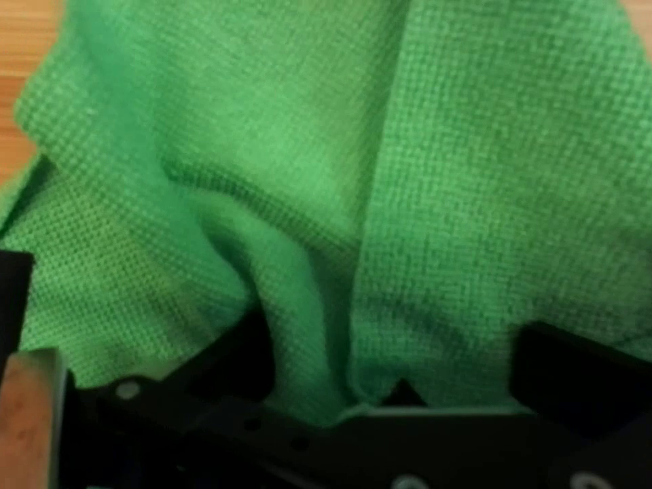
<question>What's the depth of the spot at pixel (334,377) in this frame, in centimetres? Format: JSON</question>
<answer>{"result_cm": 14.0}</answer>
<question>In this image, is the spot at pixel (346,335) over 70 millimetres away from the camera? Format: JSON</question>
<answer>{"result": true}</answer>
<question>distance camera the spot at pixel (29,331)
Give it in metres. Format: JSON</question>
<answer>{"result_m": 0.143}</answer>
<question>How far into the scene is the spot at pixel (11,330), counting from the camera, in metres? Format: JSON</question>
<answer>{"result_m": 0.141}</answer>
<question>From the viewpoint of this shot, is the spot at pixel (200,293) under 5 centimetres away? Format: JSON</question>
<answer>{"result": false}</answer>
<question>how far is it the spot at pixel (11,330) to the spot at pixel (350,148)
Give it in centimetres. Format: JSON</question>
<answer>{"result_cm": 11.1}</answer>
